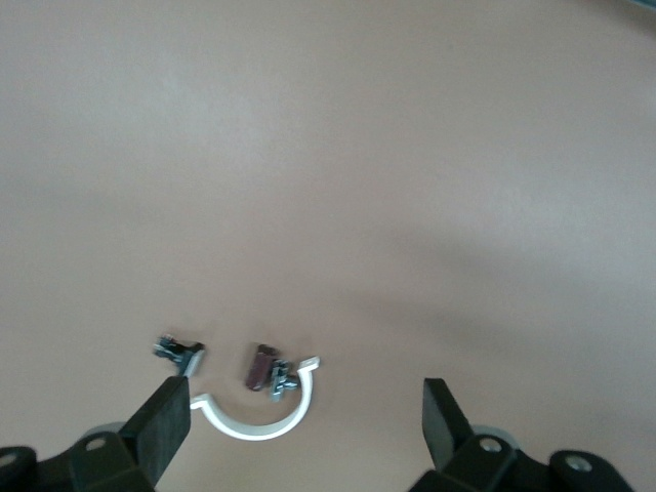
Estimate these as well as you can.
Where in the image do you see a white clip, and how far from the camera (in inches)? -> x=253, y=433, 23 inches
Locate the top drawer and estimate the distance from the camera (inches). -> I can't answer that: there isn't a top drawer in the photo.
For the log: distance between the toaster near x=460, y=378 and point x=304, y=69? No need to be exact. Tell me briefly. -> I can't tell, because I don't see any toaster.
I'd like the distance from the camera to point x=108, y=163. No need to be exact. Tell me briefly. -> I'd estimate 21 inches.
